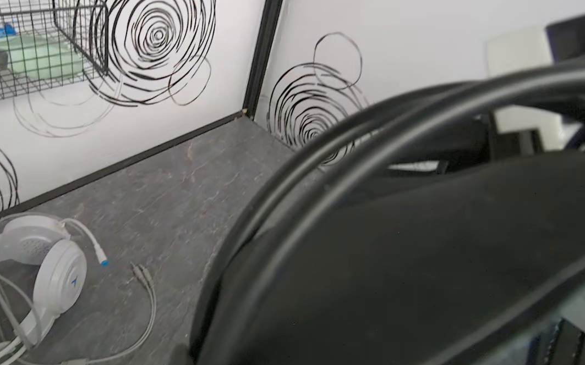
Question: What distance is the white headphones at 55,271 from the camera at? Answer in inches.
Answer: The white headphones at 55,271 sits about 17.1 in away.

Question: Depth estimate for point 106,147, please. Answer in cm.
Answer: Looks like 70.5 cm.

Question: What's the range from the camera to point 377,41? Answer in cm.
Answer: The depth is 77.5 cm.

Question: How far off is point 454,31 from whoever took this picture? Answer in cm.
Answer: Estimated at 69.6 cm.

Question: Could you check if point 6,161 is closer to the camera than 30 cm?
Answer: No.

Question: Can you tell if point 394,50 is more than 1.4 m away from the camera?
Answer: No.

